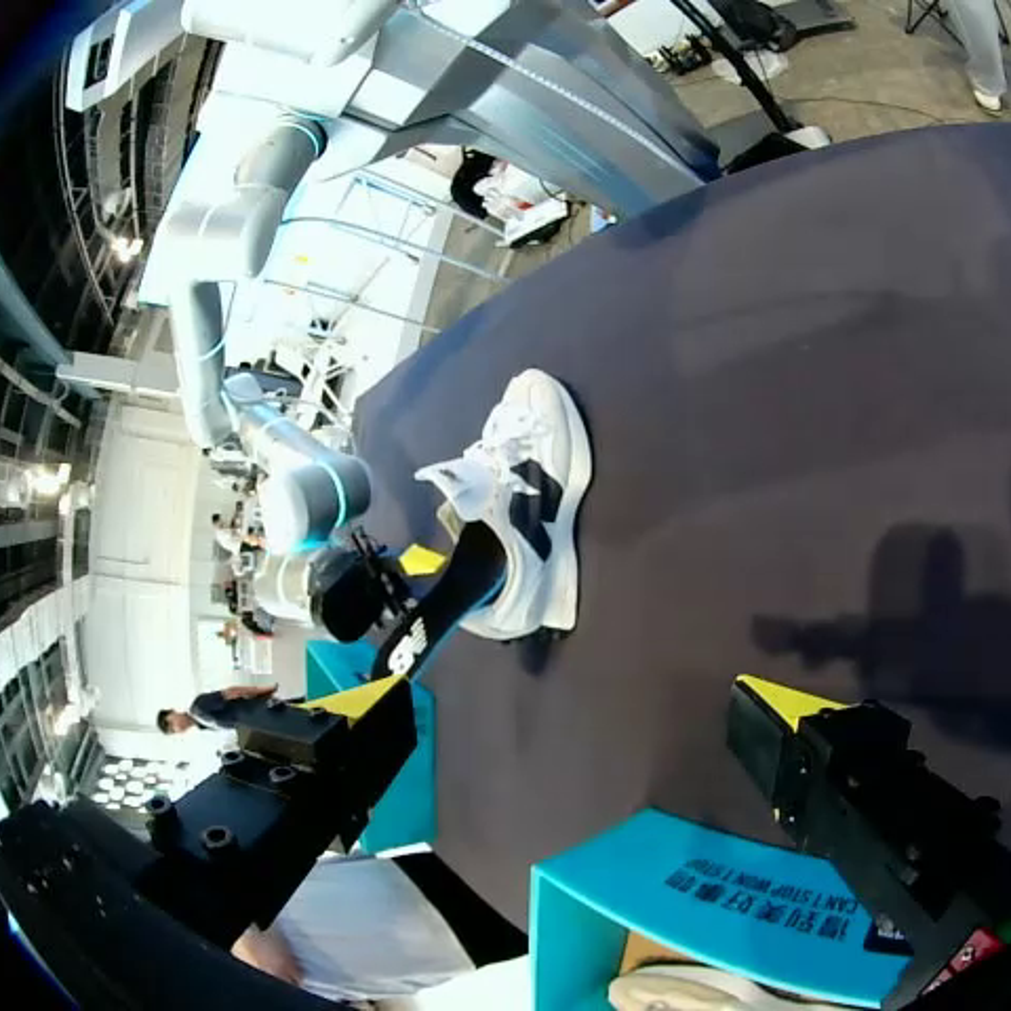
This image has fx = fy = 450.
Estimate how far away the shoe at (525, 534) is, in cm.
45.4
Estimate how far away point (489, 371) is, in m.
0.63
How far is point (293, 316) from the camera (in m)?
3.76
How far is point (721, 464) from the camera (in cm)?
35.3
